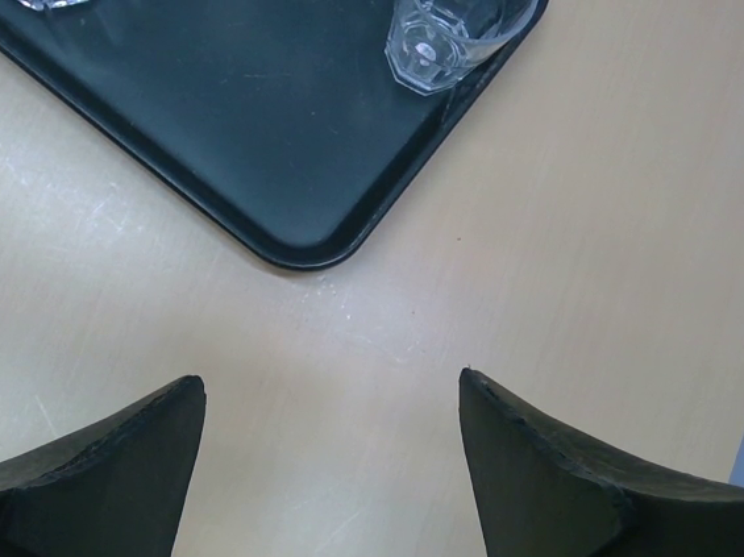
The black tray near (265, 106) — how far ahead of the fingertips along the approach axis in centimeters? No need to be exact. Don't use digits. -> Nineteen centimetres.
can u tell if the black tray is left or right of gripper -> Left.
